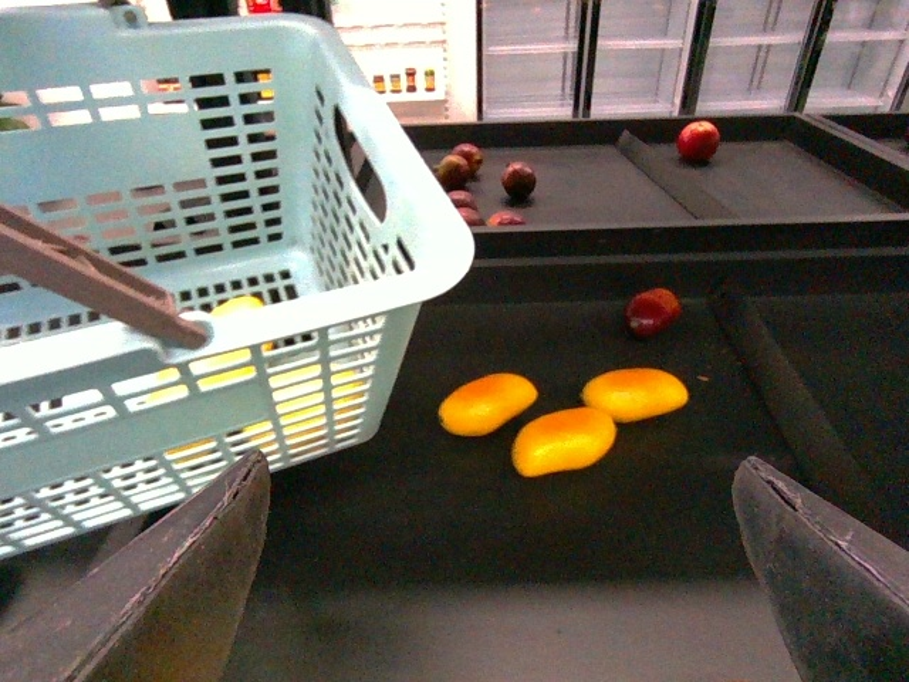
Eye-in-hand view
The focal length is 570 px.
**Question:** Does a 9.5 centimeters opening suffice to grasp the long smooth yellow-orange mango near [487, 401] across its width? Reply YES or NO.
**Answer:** YES

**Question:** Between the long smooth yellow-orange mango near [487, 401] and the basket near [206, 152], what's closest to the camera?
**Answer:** the basket

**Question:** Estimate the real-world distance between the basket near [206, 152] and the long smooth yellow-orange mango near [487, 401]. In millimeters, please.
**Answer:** around 358 millimeters

